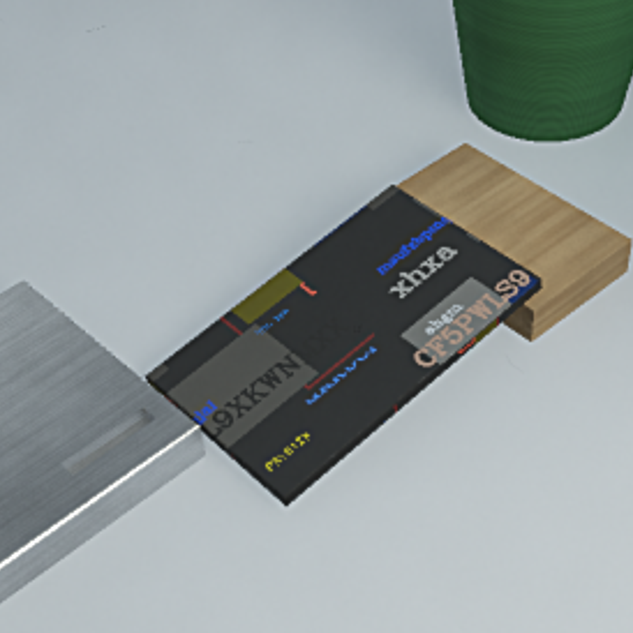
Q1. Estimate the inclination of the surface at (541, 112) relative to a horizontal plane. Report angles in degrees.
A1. 81

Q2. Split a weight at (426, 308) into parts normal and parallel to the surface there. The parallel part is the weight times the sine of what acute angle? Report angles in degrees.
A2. 8

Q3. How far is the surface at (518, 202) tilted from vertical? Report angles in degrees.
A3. 90

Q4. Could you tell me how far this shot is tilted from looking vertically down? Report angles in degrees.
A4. 46

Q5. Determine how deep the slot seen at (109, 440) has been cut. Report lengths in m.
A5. 0.004

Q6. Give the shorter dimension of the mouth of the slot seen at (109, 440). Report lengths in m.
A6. 0.006

